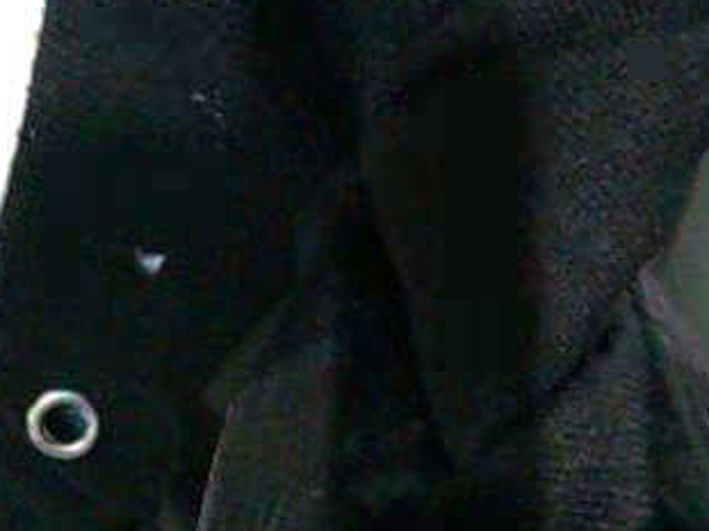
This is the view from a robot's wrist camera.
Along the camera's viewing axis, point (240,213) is 3.6 inches out.
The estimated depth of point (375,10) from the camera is 2.5 inches.
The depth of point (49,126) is 3.6 inches.
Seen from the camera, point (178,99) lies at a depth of 3.4 inches.
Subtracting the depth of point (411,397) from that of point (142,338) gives 1.5 inches.
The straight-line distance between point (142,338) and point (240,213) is 0.8 inches.
